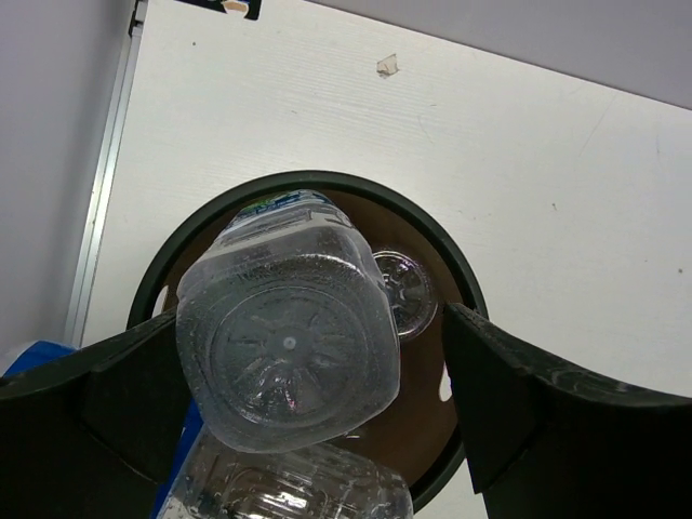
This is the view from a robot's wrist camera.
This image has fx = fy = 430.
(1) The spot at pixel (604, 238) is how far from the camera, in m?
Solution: Somewhere near 0.540 m.
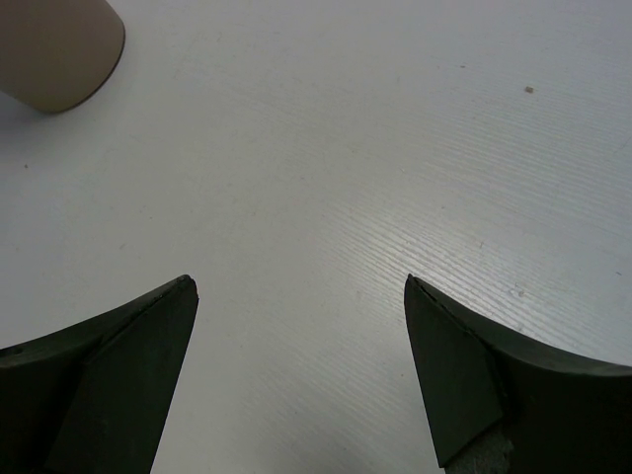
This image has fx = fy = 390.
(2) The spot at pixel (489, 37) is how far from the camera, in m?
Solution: Somewhere near 0.316 m.
